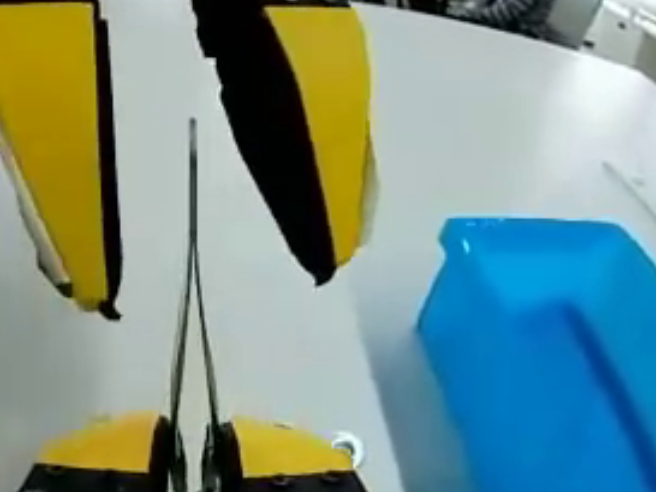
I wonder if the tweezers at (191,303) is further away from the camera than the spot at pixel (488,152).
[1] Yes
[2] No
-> [2]
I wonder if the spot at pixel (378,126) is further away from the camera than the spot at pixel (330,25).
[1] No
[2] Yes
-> [2]
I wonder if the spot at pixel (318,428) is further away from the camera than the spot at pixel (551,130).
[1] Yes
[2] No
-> [2]
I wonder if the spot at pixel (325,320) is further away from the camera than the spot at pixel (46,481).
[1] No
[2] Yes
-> [2]
